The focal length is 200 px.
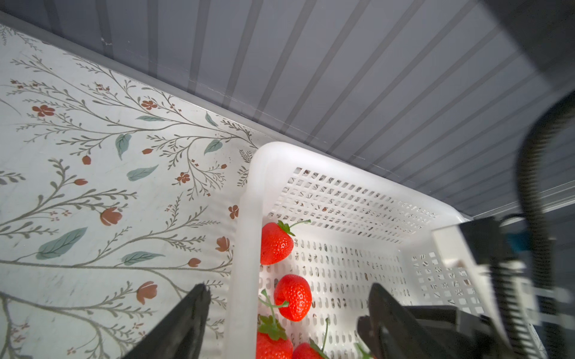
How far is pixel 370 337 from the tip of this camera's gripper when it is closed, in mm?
136

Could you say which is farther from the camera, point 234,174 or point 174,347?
point 234,174

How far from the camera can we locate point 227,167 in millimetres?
275

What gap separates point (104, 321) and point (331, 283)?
22.6 centimetres

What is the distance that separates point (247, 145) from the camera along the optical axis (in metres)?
0.310

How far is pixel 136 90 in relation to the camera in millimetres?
264

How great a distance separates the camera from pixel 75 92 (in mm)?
226

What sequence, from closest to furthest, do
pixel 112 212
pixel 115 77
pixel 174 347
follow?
pixel 174 347, pixel 112 212, pixel 115 77

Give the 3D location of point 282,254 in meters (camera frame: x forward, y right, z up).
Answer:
(0.216, -0.005, -0.075)

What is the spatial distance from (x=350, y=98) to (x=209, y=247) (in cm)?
29.8

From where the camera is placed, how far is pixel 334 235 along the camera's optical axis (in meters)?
0.298

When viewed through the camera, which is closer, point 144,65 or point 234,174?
point 234,174

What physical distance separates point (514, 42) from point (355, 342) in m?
0.418

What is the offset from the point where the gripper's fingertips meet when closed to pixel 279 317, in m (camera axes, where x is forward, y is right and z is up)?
(0.117, -0.008, -0.086)

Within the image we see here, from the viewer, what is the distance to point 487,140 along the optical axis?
1.319 feet

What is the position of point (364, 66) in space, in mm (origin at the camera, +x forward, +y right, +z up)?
(298, 114, 157)

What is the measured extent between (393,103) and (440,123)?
109 millimetres

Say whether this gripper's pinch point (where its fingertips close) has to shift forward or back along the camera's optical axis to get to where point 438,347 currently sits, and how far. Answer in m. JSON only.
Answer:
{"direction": "back", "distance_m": 0.035}

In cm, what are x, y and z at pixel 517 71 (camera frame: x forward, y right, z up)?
(29.7, 34.1, 14.9)

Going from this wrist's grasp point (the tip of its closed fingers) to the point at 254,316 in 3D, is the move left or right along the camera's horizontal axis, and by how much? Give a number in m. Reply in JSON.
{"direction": "left", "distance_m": 0.018}

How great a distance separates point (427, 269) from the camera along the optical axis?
1.039 feet

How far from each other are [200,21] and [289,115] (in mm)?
177

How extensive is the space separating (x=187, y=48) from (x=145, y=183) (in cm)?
19.0

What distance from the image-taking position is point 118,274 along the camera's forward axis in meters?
0.171

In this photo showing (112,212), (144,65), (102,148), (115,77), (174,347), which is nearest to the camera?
(174,347)

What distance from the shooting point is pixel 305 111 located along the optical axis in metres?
0.361

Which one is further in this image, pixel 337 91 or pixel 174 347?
pixel 337 91
